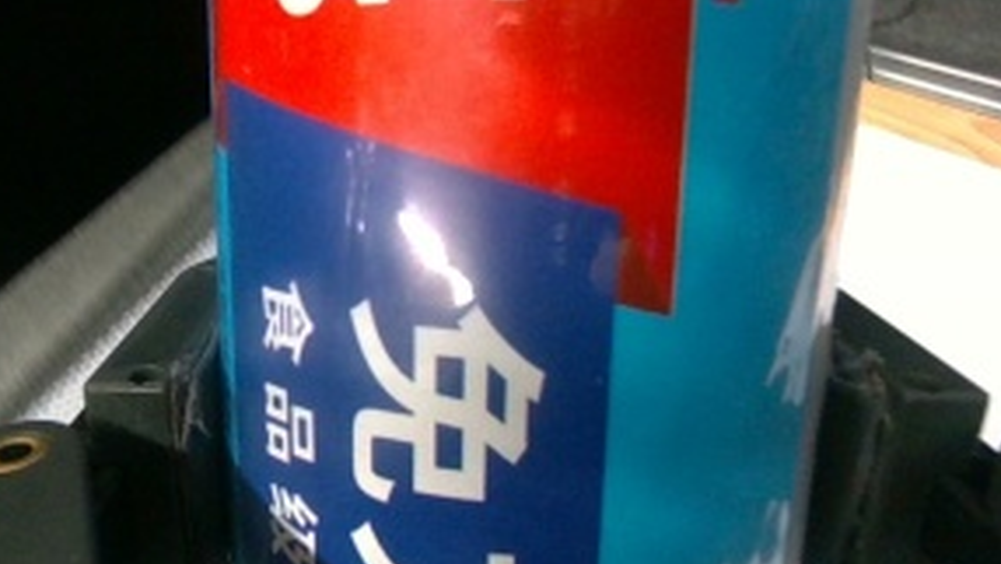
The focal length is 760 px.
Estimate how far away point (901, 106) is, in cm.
40.6
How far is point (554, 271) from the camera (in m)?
0.051
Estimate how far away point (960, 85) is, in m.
0.468
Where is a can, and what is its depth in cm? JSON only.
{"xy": [537, 33], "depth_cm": 4.8}
